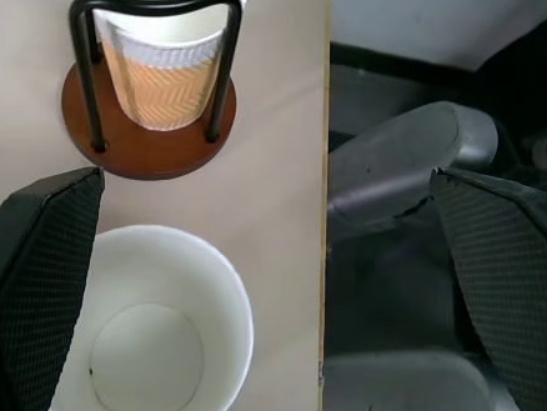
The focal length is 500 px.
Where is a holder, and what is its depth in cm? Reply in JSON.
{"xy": [135, 151], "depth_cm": 27.9}
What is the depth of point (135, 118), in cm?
28.1
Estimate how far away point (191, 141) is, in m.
0.285
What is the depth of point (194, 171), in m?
0.287
